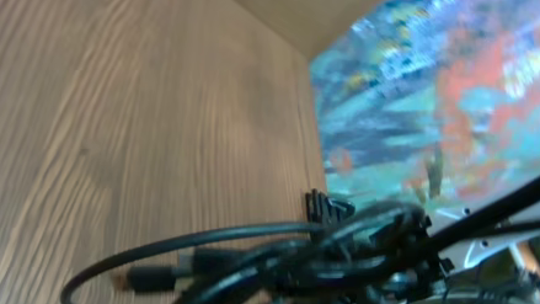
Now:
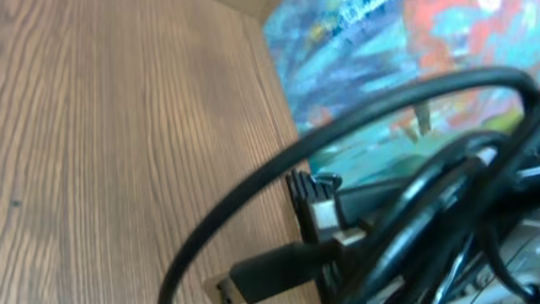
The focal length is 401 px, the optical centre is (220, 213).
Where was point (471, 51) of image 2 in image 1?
[491, 130]
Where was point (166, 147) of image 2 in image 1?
[211, 141]
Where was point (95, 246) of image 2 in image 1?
[140, 204]
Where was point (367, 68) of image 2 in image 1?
[393, 123]
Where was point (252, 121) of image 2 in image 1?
[286, 140]
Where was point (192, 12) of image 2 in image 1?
[252, 36]
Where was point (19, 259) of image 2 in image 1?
[79, 195]
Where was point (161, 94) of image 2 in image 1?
[215, 96]
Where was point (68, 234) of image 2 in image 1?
[121, 188]
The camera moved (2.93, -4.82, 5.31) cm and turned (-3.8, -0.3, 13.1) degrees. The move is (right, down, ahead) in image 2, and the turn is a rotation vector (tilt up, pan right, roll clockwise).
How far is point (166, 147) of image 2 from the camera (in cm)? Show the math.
Match in image 1: (211, 141)
Lens distortion: small
With the camera's turn undone = (211, 141) rotated by (3.8, 0.3, -13.1) degrees = (194, 117)
Parallax in y = 117 - 147 = -30 px
Pixels from centre = 117 - 213 = -96 px
Depth = (focal length * move down - pixels from centre * move ahead) / parallax = (401 * (-4.82) - (-96) * 5.31) / (-30) = (-1932.82 - (-509.76)) / (-30) = -1423.06 / (-30) = 47.4 cm
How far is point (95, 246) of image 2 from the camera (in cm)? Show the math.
Match in image 1: (140, 204)
Lens distortion: small
With the camera's turn undone = (140, 204) rotated by (3.8, 0.3, -13.1) degrees = (139, 196)
Parallax in y = 196 - 246 = -50 px
Pixels from centre = 196 - 213 = -17 px
Depth = (focal length * move down - pixels from centre * move ahead) / parallax = (401 * (-4.82) - (-17) * 5.31) / (-50) = (-1932.82 - (-90.27)) / (-50) = -1842.55 / (-50) = 36.9 cm
